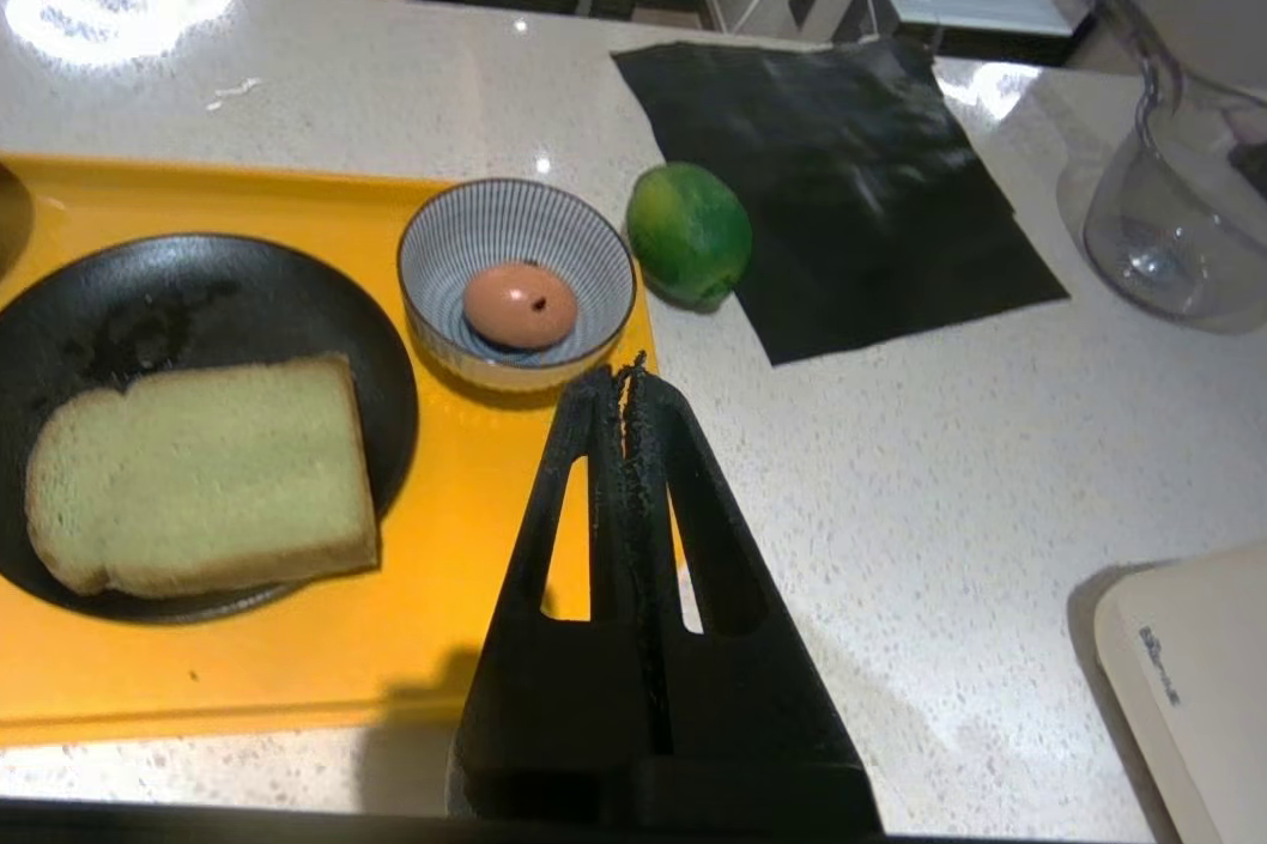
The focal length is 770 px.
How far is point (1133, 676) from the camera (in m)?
0.358
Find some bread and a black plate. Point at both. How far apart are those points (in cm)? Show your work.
Bread: at (198, 489), depth ≈ 31.9 cm
Black plate: at (187, 301), depth ≈ 38.8 cm
Offset across the image ≈ 9.7 cm
Depth offset = 38.8 − 31.9 = 6.9 cm
Straight-line distance = √(offset across the image² + depth offset²) = √(9.7² + 6.9²) = 11.9 cm
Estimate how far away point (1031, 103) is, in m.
0.641
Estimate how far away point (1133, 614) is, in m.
0.357
